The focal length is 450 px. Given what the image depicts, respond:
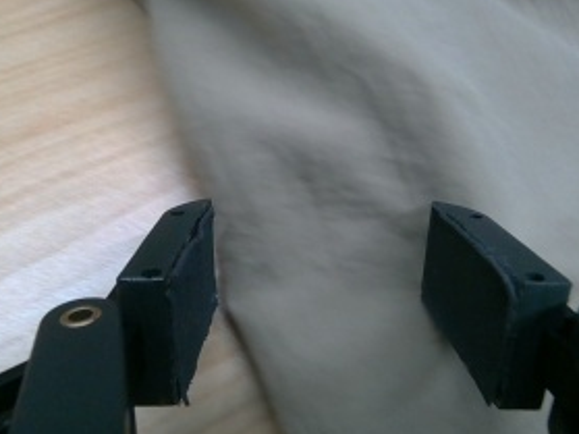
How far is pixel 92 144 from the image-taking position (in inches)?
5.07

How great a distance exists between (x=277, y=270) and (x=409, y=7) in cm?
9.1

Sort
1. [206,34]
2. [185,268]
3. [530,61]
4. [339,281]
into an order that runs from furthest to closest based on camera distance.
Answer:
[530,61] → [206,34] → [339,281] → [185,268]

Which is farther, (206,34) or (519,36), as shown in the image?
(519,36)

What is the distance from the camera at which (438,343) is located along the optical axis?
9.3 centimetres

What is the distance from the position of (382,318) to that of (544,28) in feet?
0.405

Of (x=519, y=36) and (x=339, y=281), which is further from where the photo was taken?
(x=519, y=36)

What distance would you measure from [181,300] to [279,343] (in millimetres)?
26

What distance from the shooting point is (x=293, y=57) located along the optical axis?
11.8 cm

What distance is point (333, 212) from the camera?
0.104m

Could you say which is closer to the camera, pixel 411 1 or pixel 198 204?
pixel 198 204

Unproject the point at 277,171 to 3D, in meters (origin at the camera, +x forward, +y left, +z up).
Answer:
(0.106, 0.003, 0.011)

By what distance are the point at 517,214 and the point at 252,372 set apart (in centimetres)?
7.4

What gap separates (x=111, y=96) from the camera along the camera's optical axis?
0.137 m

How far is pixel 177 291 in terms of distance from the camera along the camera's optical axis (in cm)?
7.2

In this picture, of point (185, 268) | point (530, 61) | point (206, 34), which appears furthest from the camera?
point (530, 61)

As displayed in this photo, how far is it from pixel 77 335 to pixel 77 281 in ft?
0.182

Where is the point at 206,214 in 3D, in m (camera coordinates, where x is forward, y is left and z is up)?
(0.091, 0.017, 0.000)

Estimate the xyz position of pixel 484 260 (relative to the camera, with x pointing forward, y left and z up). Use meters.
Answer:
(0.077, -0.033, -0.007)

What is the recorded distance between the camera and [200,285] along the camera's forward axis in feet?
0.275

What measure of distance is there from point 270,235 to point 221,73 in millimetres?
47

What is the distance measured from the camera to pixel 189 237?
82 millimetres

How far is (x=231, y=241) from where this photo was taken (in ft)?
0.332
